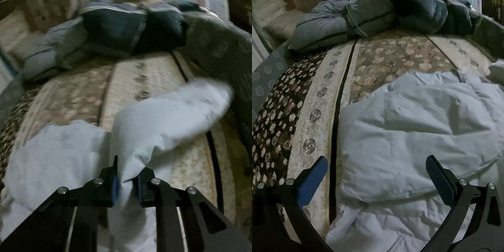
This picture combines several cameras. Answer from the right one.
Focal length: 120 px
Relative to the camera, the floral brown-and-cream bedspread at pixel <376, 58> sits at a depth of 439 millimetres.
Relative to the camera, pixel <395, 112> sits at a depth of 215 millimetres.
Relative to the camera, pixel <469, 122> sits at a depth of 149 millimetres.
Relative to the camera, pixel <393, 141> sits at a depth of 191 millimetres.
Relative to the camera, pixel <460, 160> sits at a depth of 134 millimetres.
